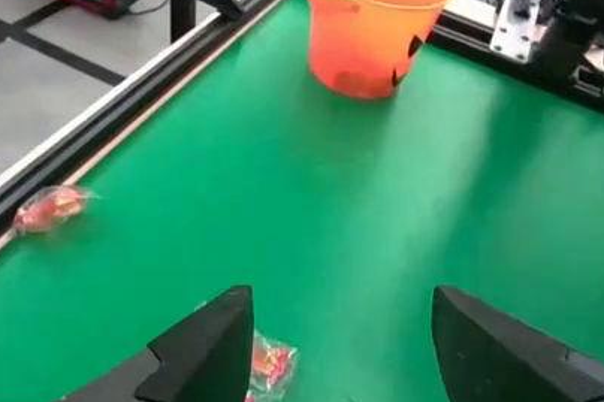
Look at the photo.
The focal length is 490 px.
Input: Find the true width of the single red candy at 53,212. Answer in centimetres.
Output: To fit around the single red candy at 53,212, the fingers should spread 2.7 centimetres.
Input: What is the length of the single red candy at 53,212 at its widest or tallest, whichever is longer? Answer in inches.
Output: Taking its longest dimension, the single red candy at 53,212 measures about 2.2 inches.
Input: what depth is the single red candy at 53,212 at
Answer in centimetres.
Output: From the lens, the single red candy at 53,212 is about 35.9 centimetres away.
